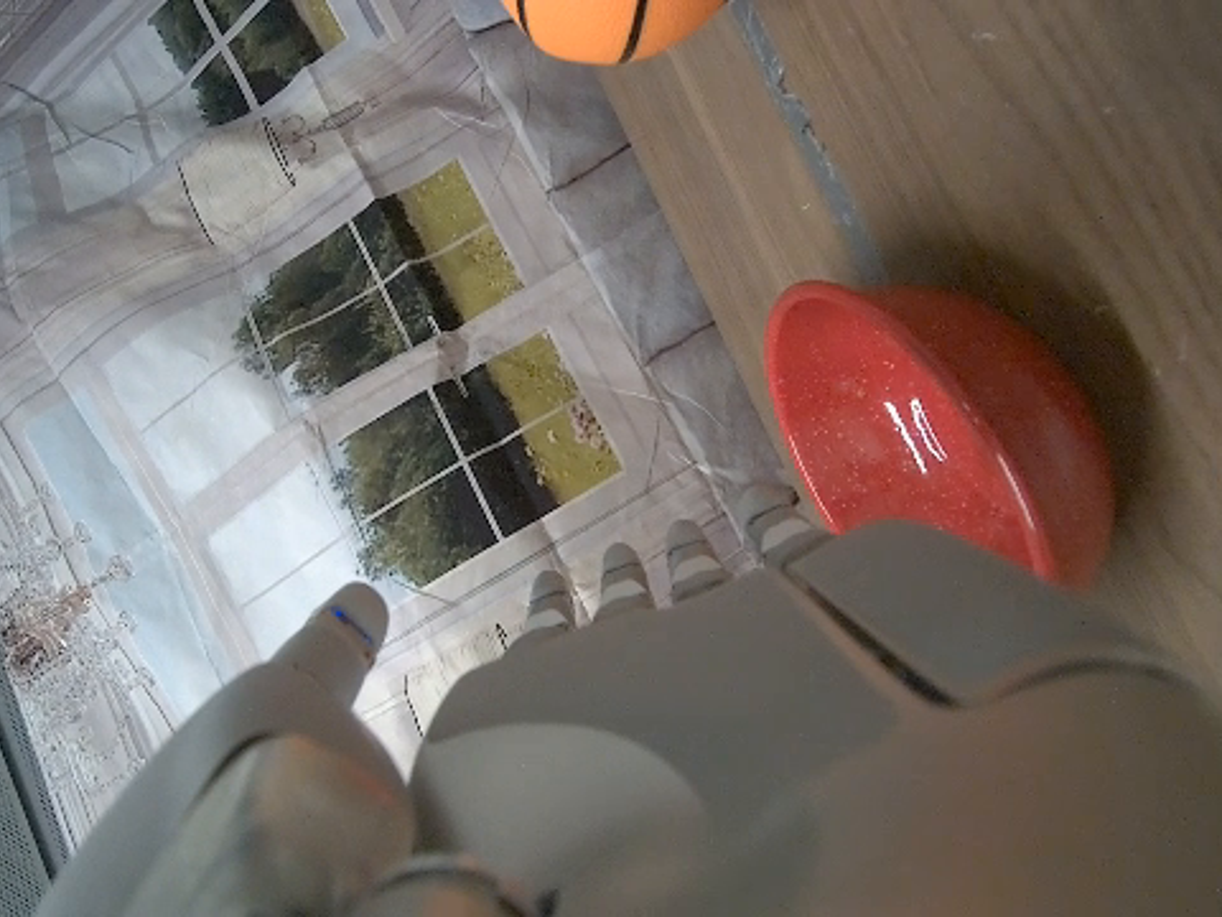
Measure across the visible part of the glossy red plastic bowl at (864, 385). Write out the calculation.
Actual size ≈ 13.0 cm
Edge pixels: (769, 382), (1106, 461)
Size in the image = √((1106 - 769)² + (461 - 382)²) = 346 px
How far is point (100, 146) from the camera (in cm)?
63.5
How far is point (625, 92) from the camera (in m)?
0.481
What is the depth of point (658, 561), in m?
0.493
